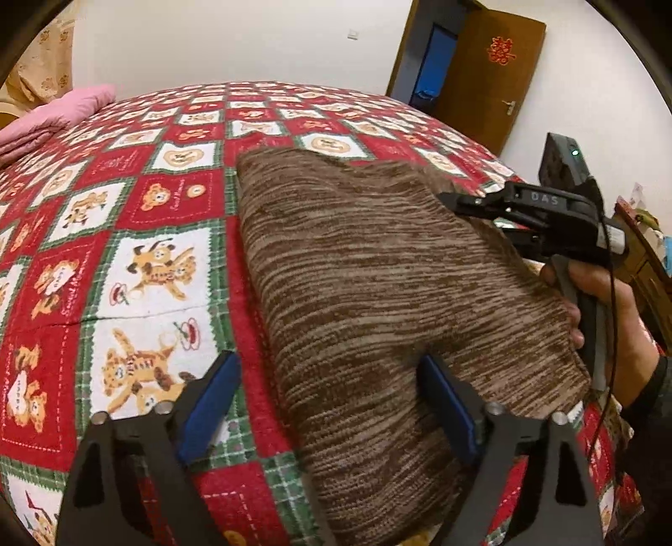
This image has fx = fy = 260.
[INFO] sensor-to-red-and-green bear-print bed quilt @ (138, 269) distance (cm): 13
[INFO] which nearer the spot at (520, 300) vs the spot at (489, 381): spot at (489, 381)
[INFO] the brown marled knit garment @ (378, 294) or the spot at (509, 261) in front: brown marled knit garment @ (378, 294)
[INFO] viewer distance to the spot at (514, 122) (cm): 142
